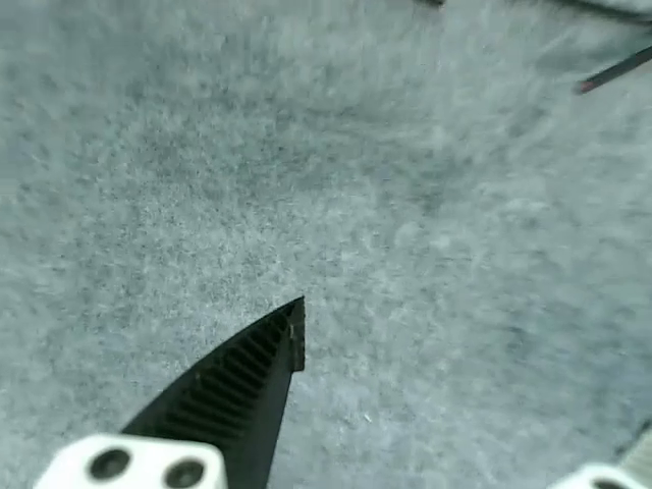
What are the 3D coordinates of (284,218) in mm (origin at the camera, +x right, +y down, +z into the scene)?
(-16, -10, 178)

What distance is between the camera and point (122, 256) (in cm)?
18.9

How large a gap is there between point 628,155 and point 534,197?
0.03 metres

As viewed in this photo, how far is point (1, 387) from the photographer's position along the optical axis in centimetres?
20.6

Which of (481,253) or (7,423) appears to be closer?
(481,253)

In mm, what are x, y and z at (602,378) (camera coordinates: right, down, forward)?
(100, 48, 167)

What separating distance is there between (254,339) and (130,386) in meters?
0.11

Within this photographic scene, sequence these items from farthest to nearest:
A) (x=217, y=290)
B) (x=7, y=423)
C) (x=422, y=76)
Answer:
(x=7, y=423) → (x=217, y=290) → (x=422, y=76)

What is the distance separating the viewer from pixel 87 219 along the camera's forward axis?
0.19m

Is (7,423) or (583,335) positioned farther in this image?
(7,423)

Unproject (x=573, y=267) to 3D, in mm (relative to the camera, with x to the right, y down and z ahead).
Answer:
(88, 8, 163)

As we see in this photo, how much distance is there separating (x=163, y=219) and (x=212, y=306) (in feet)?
0.13

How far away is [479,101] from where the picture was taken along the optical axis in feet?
0.53

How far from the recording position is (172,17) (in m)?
0.17

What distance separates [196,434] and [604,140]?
157 mm

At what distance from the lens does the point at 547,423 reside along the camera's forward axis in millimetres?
172

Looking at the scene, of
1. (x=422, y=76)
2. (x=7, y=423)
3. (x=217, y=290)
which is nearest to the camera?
(x=422, y=76)

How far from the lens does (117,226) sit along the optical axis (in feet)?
0.62

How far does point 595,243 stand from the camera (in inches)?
6.36

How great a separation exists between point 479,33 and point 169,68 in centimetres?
11.5

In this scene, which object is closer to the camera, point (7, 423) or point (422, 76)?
point (422, 76)

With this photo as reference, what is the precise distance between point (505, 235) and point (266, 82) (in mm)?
104

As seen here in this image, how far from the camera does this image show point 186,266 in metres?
0.19
